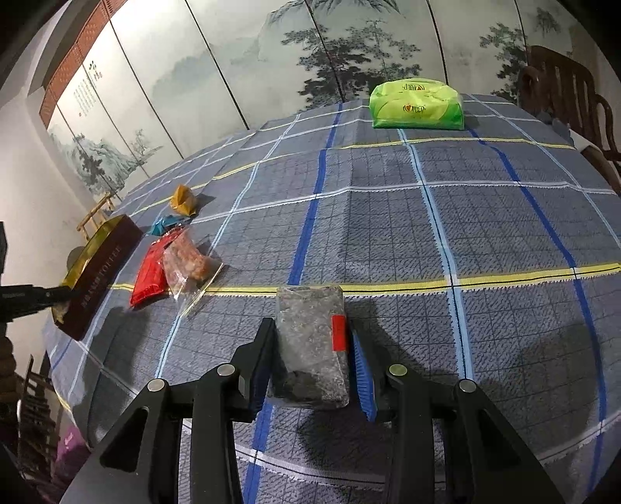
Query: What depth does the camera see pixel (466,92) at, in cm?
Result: Depth: 69.7cm.
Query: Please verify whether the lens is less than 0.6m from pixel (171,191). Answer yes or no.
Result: Yes
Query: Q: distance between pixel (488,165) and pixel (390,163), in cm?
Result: It comes to 10.9cm.
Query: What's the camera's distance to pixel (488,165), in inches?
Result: I'd estimate 7.1in.
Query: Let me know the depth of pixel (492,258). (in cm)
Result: Depth: 12.2cm.
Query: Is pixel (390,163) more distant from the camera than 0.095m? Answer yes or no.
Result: Yes
